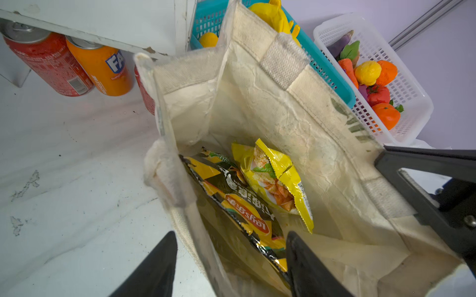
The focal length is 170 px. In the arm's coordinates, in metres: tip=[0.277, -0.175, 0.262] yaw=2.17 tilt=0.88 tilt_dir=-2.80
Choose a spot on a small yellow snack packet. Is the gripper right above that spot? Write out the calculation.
Small yellow snack packet: at (275, 180)
Where the gripper would land: (194, 225)
Error right in the picture ~ 0.091 m
Error up in the picture ~ 0.055 m
Picture right, in the arm's axes = (cos(yaw), sin(yaw)) = (cos(2.17), sin(2.17)) = (-0.564, 0.826)
Picture up, in the arm's axes = (-sin(yaw), cos(yaw)) = (-0.826, -0.564)
Move = error right * picture right + error up * picture up = 0.091 * (-0.564, 0.826) + 0.055 * (-0.826, -0.564) = (-0.097, 0.044) m
New position = tip + move = (0.277, -0.175) + (-0.097, 0.044) = (0.180, -0.131) m
Length of the move = sqrt((-0.097)**2 + 0.044**2) = 0.107 m
Lined up (within 0.02 m)? 0.107 >= 0.02, so no
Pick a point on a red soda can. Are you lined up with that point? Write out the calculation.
Red soda can: at (49, 61)
Where the gripper would land: (194, 225)
Error right in the picture ~ -0.226 m
Error up in the picture ~ 0.209 m
Picture right, in the arm's axes = (cos(yaw), sin(yaw)) = (cos(2.17), sin(2.17)) = (-0.564, 0.826)
Picture up, in the arm's axes = (-sin(yaw), cos(yaw)) = (-0.826, -0.564)
Move = error right * picture right + error up * picture up = -0.226 * (-0.564, 0.826) + 0.209 * (-0.826, -0.564) = (-0.045, -0.305) m
New position = tip + move = (0.277, -0.175) + (-0.045, -0.305) = (0.232, -0.480) m
Length of the move = sqrt((-0.045)**2 + (-0.305)**2) = 0.308 m
Lined up (within 0.02 m)? 0.308 >= 0.02, so no
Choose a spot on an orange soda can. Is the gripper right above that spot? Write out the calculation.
Orange soda can: at (103, 69)
Where the gripper would land: (194, 225)
Error right in the picture ~ -0.165 m
Error up in the picture ~ 0.218 m
Picture right, in the arm's axes = (cos(yaw), sin(yaw)) = (cos(2.17), sin(2.17)) = (-0.564, 0.826)
Picture up, in the arm's axes = (-sin(yaw), cos(yaw)) = (-0.826, -0.564)
Move = error right * picture right + error up * picture up = -0.165 * (-0.564, 0.826) + 0.218 * (-0.826, -0.564) = (-0.087, -0.259) m
New position = tip + move = (0.277, -0.175) + (-0.087, -0.259) = (0.190, -0.434) m
Length of the move = sqrt((-0.087)**2 + (-0.259)**2) = 0.273 m
Lined up (within 0.02 m)? 0.273 >= 0.02, so no
